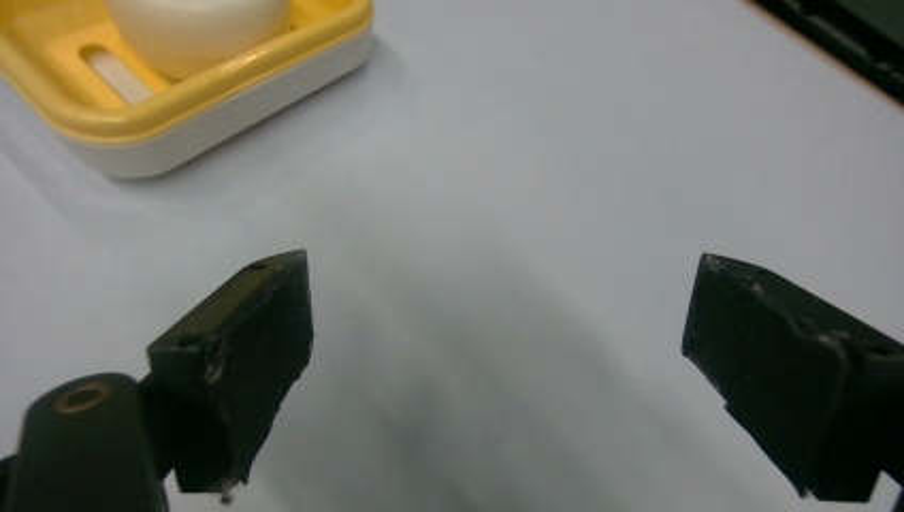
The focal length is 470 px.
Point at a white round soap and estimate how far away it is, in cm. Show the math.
Pixel: (186, 35)
Edge pixels: (124, 39), (269, 39)
Size in the image = 269 - 124 = 145 px
Actual size ~ 5.2 cm
Depth = focal length * actual size / size in the image = 470 * 5.2 / 145 = 16.9 cm
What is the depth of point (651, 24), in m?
0.305
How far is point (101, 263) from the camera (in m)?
0.158
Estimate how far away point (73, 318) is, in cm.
14.9
